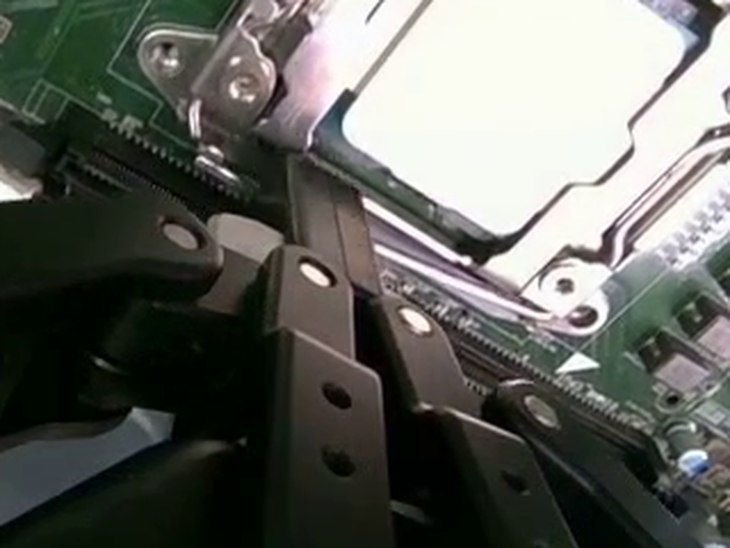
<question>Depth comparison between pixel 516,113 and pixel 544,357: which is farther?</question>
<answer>Pixel 544,357</answer>
